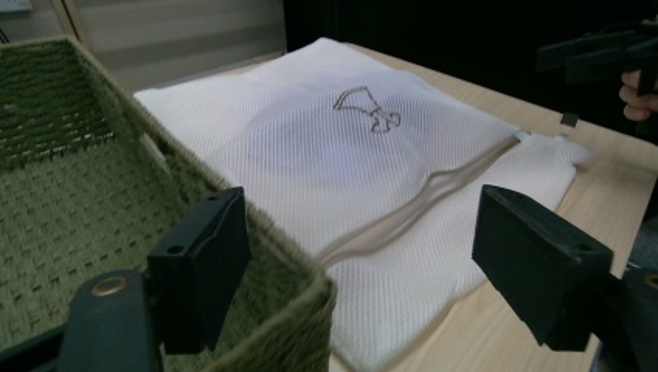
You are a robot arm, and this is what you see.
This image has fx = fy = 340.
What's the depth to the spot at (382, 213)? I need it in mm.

The spot at (382, 213) appears at a camera distance of 302 mm.

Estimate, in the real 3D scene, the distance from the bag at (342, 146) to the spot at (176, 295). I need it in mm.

Measured in 3D, the distance from the bag at (342, 146) to the spot at (176, 295) is 324 mm.

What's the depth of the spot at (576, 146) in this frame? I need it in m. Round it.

The spot at (576, 146) lies at roughly 0.41 m from the camera.

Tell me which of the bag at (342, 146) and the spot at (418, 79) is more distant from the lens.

Of the bag at (342, 146) and the spot at (418, 79), the one with the larger depth is the spot at (418, 79).

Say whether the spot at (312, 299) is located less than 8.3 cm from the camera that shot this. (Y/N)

N.

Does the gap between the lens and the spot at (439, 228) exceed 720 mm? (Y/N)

N.

